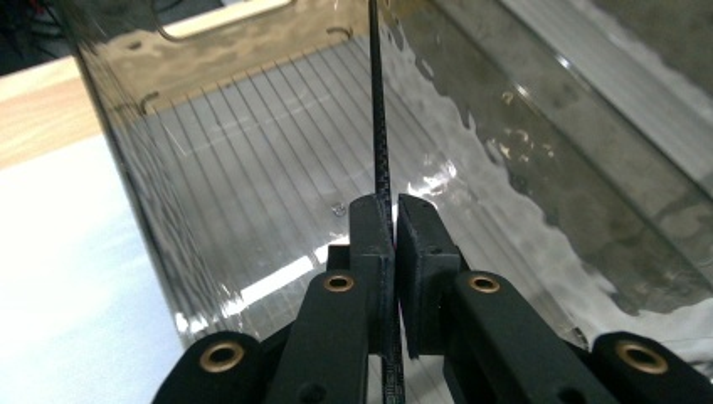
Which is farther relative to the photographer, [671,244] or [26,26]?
[26,26]

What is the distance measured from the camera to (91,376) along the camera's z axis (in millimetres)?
167

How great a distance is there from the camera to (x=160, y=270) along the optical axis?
0.368 feet

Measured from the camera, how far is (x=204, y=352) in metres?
0.057

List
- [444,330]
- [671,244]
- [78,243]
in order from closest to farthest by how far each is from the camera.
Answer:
1. [444,330]
2. [671,244]
3. [78,243]

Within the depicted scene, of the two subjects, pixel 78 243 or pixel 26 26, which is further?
pixel 26 26

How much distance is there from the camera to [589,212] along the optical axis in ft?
0.491

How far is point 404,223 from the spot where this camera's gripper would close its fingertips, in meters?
0.020

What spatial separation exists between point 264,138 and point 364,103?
6.8 centimetres

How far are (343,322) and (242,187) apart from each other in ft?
0.534

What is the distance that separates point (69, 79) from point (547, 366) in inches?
11.51

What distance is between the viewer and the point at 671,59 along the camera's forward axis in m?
0.263

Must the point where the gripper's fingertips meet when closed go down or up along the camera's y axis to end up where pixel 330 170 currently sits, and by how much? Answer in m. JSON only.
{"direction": "up", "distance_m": 0.026}

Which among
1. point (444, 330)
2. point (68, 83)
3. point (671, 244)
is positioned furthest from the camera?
point (68, 83)

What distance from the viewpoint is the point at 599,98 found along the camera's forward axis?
0.254 m

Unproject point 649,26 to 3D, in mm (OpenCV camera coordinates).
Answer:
(214, -129, 265)

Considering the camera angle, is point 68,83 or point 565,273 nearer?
point 565,273

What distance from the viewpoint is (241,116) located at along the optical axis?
228 mm

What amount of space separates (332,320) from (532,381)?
0.031 m

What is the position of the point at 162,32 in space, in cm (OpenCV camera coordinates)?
(-11.0, -9.6, 20.5)

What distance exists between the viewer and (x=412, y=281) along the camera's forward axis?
0.081 metres

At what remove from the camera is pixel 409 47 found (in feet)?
0.694

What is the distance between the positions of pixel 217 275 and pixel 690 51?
13.38 inches

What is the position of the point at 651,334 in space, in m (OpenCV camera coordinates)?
(0.155, 0.069, 0.190)

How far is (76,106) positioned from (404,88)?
0.203 m

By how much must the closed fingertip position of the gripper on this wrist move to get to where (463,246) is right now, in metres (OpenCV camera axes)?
(0.049, 0.017, 0.087)

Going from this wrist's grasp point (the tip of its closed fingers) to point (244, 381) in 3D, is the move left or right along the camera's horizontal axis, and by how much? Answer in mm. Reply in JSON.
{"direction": "left", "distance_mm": 25}
